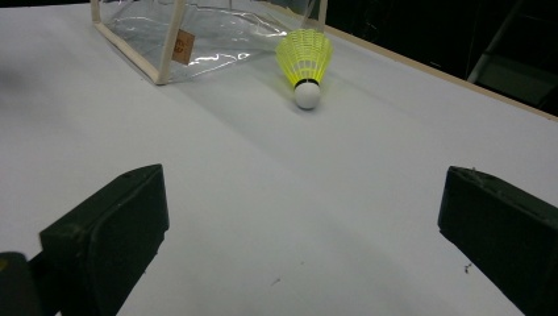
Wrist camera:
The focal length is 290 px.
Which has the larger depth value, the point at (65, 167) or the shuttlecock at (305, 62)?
The shuttlecock at (305, 62).
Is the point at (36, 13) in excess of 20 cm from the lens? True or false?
True.
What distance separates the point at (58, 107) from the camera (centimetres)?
25.0 cm.
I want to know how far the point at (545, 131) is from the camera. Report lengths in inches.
12.7 in.
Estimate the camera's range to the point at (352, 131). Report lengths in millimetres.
276 mm.
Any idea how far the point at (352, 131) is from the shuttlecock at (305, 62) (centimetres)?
8.6 cm.
